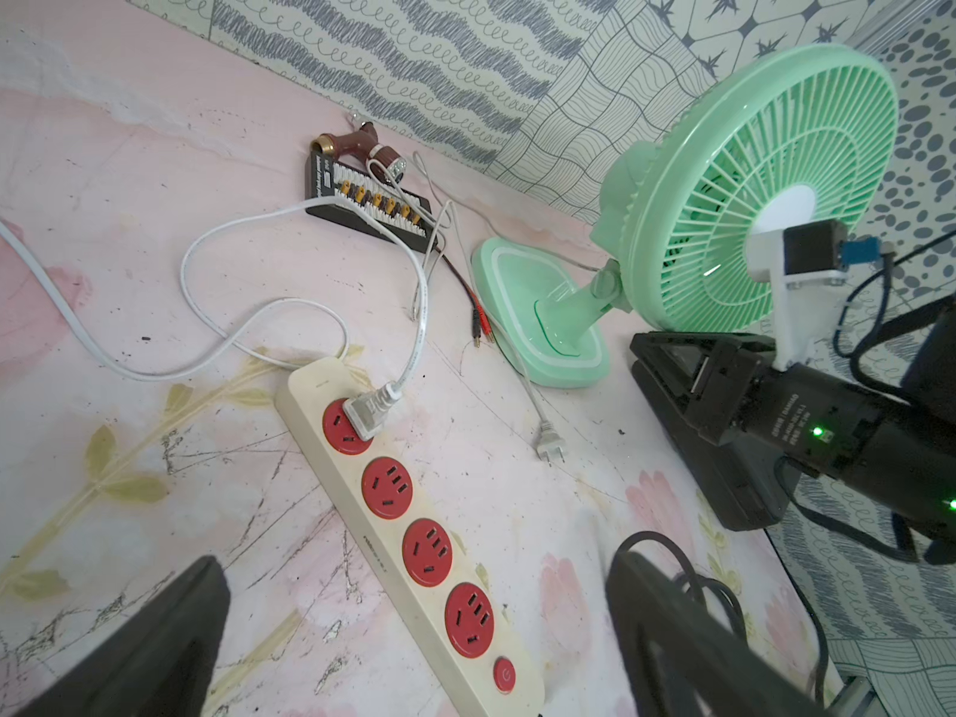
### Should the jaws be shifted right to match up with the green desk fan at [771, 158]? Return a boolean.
True

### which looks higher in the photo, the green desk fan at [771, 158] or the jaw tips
The green desk fan at [771, 158]

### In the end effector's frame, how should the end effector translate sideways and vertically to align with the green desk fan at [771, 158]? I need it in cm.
23.9 centimeters to the right / 7.3 centimeters up

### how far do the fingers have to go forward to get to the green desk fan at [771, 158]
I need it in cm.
23.5 centimeters

